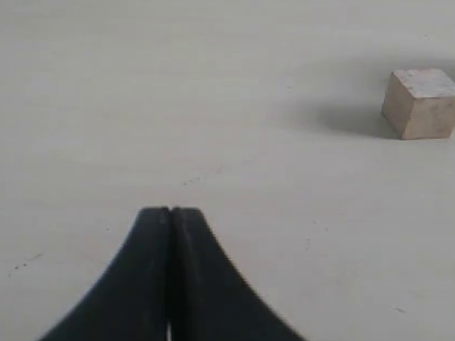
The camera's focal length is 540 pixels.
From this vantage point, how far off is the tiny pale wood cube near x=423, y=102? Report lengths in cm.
39.9 centimeters
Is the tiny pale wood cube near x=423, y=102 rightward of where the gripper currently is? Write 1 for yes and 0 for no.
1
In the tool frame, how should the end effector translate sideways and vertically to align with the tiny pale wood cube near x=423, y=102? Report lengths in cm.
right: 18.5 centimeters, down: 6.6 centimeters
